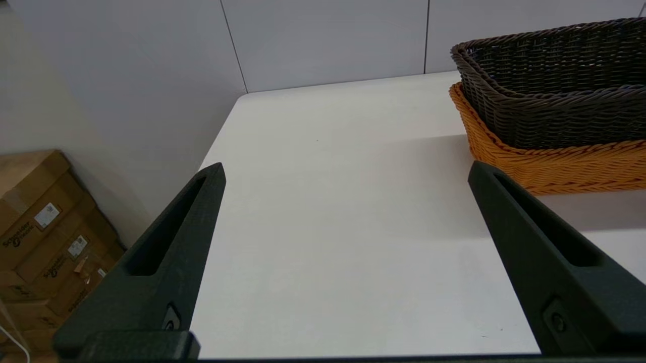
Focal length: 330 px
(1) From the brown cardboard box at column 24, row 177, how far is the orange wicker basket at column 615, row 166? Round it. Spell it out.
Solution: one hundred eleven centimetres
